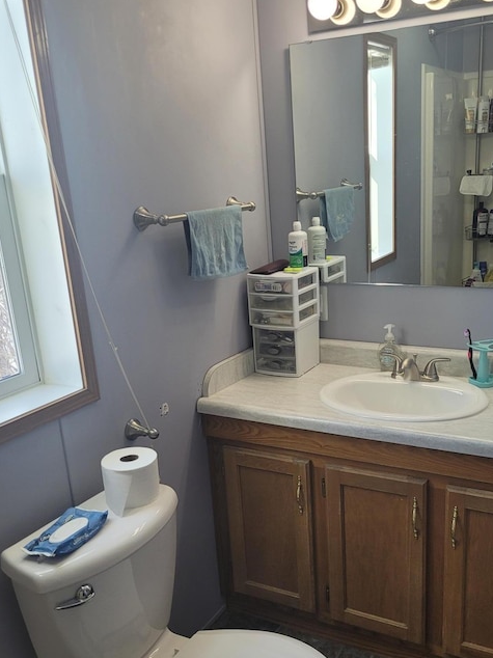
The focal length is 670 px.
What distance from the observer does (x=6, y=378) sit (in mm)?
1621

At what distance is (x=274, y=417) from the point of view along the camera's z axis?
78.5 inches

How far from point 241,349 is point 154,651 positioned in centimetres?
105

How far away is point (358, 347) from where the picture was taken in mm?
2366

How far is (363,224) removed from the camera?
2321mm

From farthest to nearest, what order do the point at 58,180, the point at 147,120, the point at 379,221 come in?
the point at 379,221, the point at 147,120, the point at 58,180

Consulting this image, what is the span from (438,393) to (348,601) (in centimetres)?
71

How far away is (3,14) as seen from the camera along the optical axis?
150 cm

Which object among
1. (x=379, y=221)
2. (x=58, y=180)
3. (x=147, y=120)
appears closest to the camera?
(x=58, y=180)

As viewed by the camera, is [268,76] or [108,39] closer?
[108,39]

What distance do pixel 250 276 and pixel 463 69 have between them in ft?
2.98

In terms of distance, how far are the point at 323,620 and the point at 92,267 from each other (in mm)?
1341

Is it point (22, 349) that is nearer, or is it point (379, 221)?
point (22, 349)

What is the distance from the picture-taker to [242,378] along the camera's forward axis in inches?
91.6

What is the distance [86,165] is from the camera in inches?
66.3

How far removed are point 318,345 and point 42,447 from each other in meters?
1.13

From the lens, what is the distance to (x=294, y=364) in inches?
91.2

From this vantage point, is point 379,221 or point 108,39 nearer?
point 108,39

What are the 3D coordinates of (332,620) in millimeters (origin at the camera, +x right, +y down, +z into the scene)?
(276, 936, 2103)

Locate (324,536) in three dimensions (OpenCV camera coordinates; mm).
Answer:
(241, 643, 2049)

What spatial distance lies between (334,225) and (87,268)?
1.00 meters

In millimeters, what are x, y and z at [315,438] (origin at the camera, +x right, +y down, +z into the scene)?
(202, 324, 1966)

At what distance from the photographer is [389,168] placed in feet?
7.29
